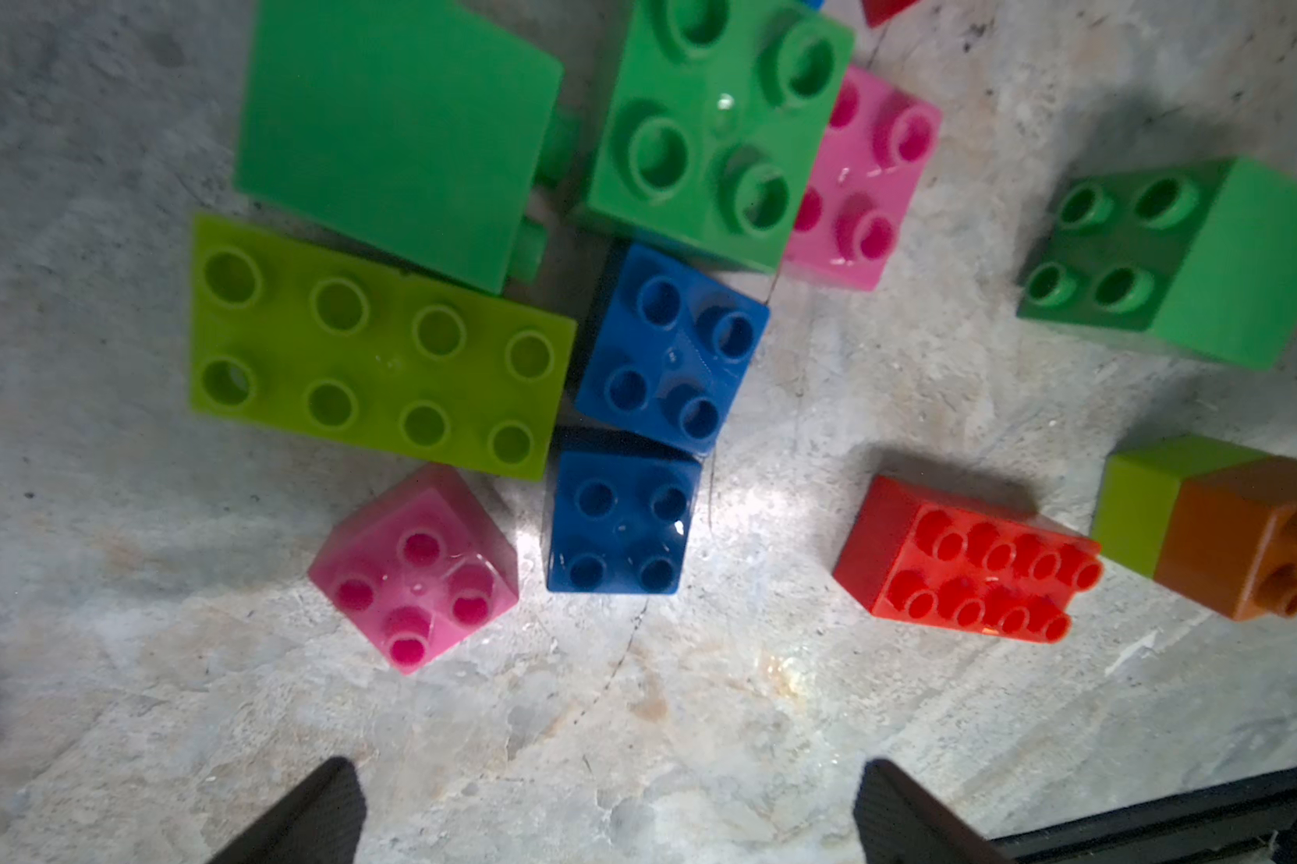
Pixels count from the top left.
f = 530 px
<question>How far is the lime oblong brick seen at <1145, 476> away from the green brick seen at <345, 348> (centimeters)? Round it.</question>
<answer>Roughly 21 centimeters.</answer>
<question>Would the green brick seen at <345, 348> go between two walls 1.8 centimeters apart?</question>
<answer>no</answer>
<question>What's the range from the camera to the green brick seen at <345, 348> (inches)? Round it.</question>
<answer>The camera is 4 inches from the green brick seen at <345, 348>.</answer>
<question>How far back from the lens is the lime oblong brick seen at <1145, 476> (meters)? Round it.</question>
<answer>Its depth is about 0.15 meters.</answer>
